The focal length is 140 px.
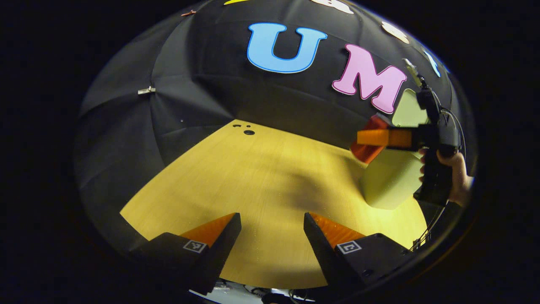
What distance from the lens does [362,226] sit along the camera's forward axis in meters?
0.265

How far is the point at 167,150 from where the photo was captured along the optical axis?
0.593m

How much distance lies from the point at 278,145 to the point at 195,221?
46.7 cm

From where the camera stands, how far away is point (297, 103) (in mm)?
574

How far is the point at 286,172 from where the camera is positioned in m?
0.441

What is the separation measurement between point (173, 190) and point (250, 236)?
0.733ft

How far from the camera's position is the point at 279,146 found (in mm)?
588

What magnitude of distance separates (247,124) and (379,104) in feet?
2.348

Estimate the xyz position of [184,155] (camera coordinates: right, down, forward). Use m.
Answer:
(-0.288, -0.005, 0.393)

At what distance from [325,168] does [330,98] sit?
13.93 inches

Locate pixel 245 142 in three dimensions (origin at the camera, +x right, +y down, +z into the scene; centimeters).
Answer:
(-10.3, -6.6, 55.6)

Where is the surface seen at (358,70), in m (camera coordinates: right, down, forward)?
(0.384, -0.424, 0.375)

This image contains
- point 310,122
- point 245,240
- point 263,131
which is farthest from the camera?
point 263,131

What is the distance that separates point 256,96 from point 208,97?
262 millimetres

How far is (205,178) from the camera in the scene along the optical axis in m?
0.335

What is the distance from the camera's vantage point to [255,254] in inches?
7.47

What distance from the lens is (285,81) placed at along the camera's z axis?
0.507 meters

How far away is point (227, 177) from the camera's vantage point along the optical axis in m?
0.362

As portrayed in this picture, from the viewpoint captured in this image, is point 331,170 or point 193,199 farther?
point 331,170

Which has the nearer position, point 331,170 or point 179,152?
point 331,170

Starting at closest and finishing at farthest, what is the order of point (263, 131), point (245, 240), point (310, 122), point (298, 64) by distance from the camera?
1. point (245, 240)
2. point (298, 64)
3. point (310, 122)
4. point (263, 131)

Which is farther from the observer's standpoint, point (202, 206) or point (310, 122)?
point (310, 122)

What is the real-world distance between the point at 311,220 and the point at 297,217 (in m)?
0.188
